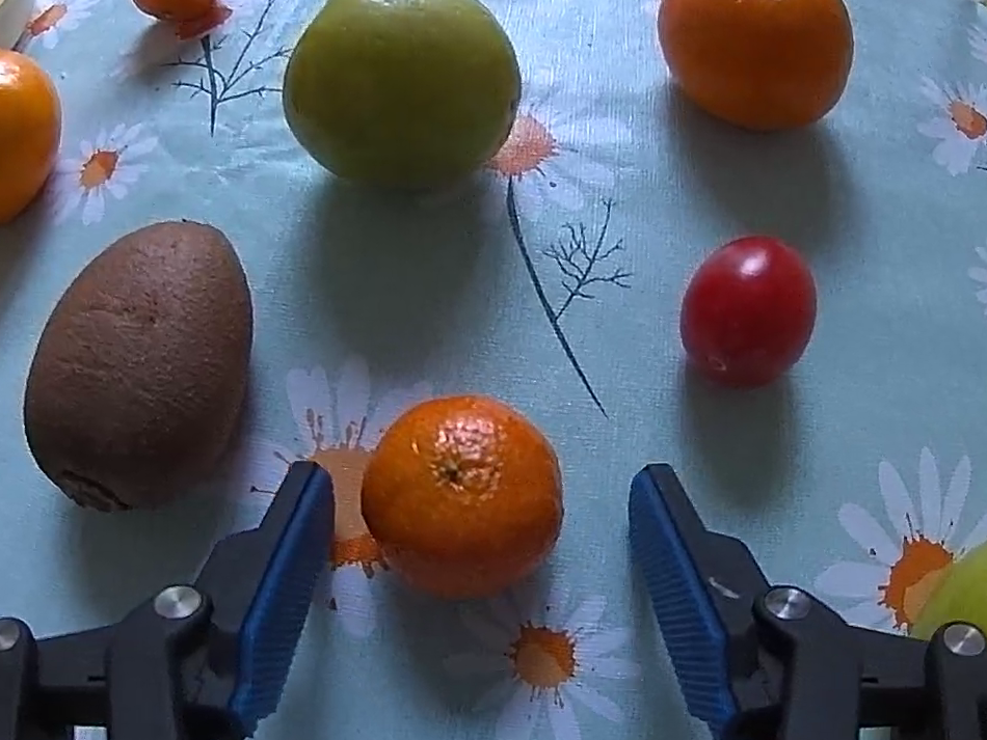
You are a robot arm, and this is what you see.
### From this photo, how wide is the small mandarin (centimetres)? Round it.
It measures about 3 cm.

